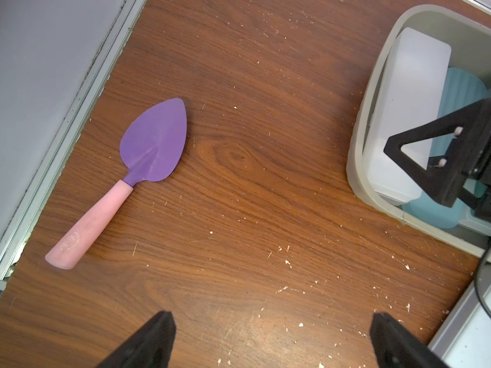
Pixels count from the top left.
(1) The pink handle @ (70, 248) and the toy trowel @ (154, 138): distance?
Solution: ~14.1 cm
(2) What width must the gripper clear to close on the pink handle?
Solution: ~2.4 cm
(3) What's the z-distance of the toy trowel from the camera?
Solution: ~26.0 cm
